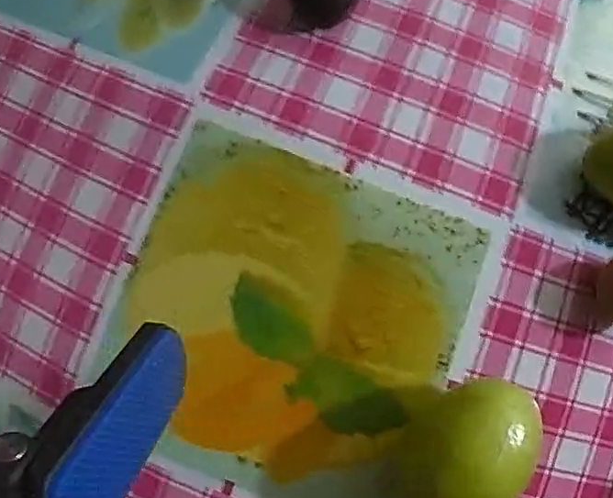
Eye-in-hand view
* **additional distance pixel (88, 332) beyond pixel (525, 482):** 4 centimetres
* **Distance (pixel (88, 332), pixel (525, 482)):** 15 centimetres
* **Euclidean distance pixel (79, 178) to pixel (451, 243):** 14 centimetres
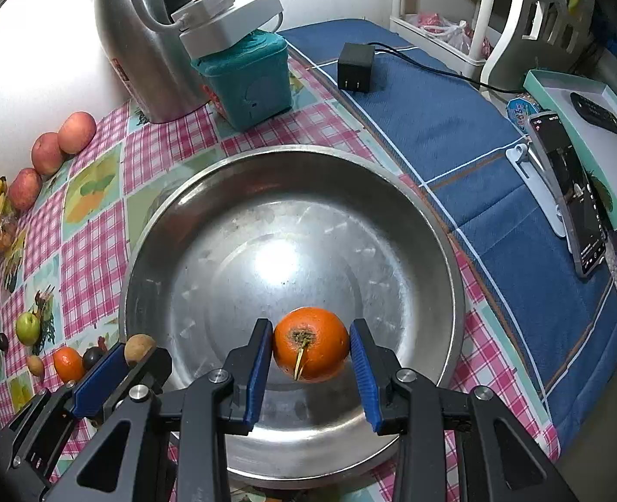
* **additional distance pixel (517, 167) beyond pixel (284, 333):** 10 centimetres
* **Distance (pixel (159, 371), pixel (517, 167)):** 35 centimetres
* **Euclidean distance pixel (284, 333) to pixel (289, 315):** 1 centimetre
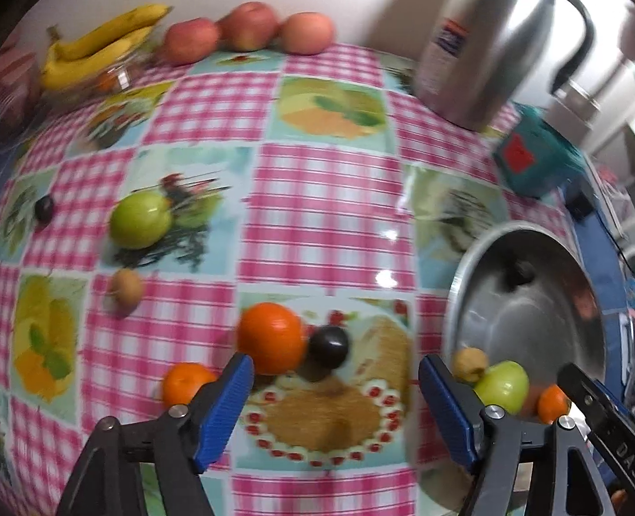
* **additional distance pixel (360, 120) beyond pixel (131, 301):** 10 centimetres
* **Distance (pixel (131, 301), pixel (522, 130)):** 37 centimetres
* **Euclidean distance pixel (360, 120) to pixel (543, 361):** 29 centimetres
